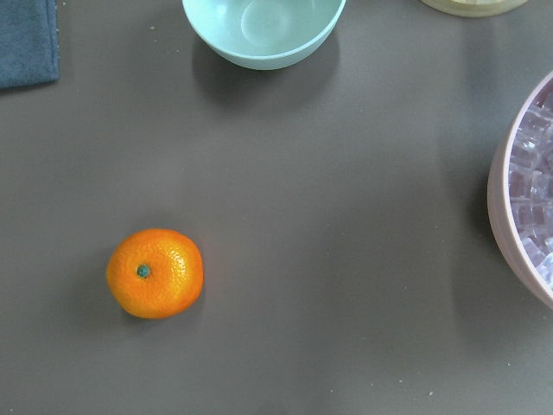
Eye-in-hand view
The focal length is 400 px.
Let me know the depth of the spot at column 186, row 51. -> 37.7 cm
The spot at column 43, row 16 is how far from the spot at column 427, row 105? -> 36.8 cm
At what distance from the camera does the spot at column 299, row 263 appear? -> 33.9 cm
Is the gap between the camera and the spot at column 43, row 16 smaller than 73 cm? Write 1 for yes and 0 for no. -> 1
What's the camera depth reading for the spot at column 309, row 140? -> 35.4 cm
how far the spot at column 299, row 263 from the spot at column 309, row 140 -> 10.8 cm
